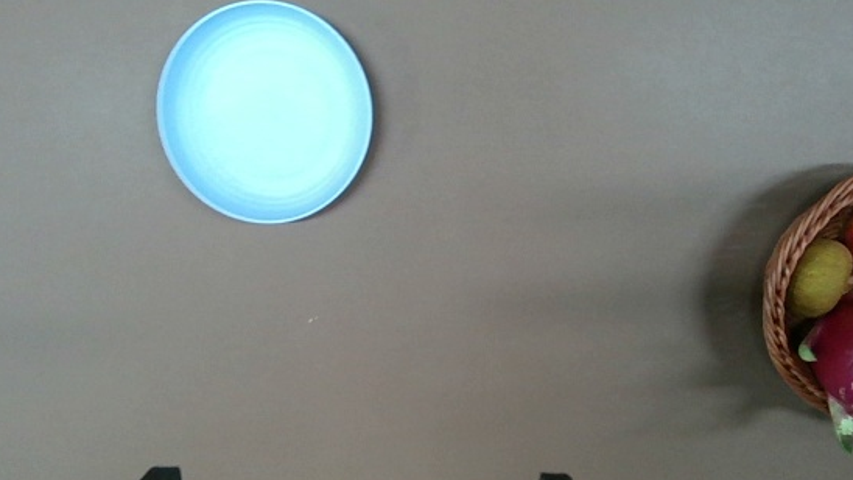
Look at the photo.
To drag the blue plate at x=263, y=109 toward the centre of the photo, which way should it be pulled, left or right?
right
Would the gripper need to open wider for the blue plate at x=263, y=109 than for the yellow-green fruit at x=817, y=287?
yes
